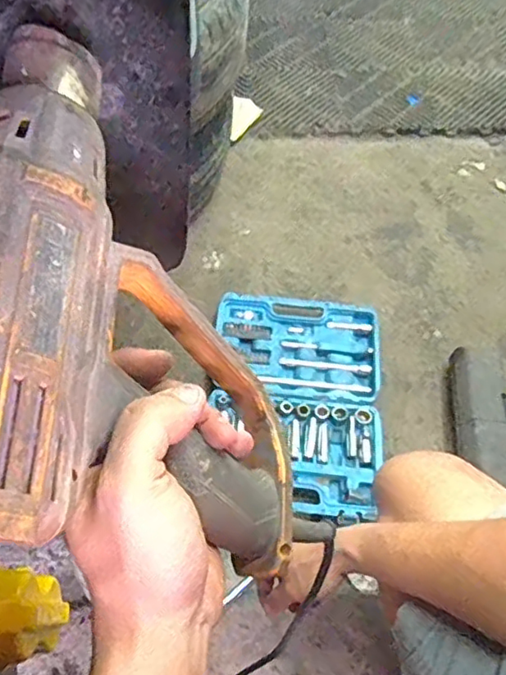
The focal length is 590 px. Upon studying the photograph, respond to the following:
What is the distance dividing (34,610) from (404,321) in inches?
34.91

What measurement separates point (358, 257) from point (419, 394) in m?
0.302

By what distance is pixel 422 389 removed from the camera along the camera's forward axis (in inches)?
40.20

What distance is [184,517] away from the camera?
22.6cm

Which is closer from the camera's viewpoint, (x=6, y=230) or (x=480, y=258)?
(x=6, y=230)

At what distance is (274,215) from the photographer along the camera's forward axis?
1.226 m

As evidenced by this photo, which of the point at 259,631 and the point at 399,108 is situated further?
the point at 399,108

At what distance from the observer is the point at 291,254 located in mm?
1172

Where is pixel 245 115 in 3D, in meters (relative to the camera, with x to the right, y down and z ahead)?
(-0.023, -0.465, 1.344)

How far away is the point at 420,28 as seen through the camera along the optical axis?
1.584 m

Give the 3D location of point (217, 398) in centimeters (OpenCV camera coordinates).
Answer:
(-5.8, 9.9, 94.3)

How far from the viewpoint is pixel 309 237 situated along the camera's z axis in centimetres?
119.9

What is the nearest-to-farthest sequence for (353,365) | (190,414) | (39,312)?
(39,312), (190,414), (353,365)

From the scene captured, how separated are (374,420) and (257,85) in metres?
0.822

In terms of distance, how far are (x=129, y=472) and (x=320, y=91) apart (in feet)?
4.491

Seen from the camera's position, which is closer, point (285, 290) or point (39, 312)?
point (39, 312)

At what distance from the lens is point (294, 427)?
0.935 m

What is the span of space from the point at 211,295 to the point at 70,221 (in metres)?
0.898

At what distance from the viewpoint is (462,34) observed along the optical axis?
5.173ft

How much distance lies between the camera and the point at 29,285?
0.692ft

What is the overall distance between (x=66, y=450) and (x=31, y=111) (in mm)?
142

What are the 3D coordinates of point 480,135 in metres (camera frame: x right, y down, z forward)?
(0.470, -0.415, 1.386)

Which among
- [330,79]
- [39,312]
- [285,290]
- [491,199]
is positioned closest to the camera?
[39,312]
